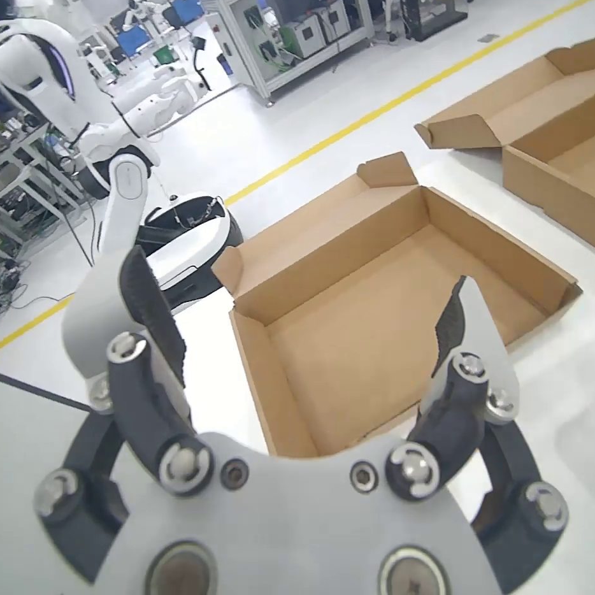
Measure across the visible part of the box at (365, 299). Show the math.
Actual span ≈ 32.2 cm
Edge pixels: (247, 374), (489, 222)
Span in the image = sqrt((489 - 247)^2 + (374 - 222)^2) = 286 px
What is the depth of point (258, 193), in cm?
204.7
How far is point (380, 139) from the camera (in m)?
1.888
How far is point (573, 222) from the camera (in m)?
0.347
